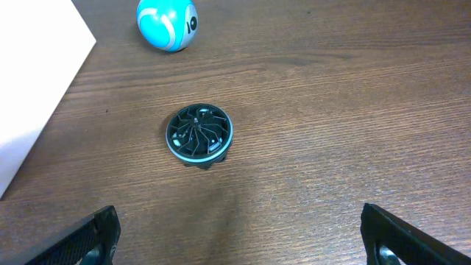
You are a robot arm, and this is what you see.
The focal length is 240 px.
Work out the vector from the gripper's fingertips to the black finned disc, giving x, y, z in millimeters along the camera axes x right, y down, z forward. Answer: -26, -31, 90
In millimeters, what are the coordinates of the blue ball in a camera-aligned frame (x right, y down, z forward) whose origin is the gripper's fingertip point? Answer: -61, -140, 124
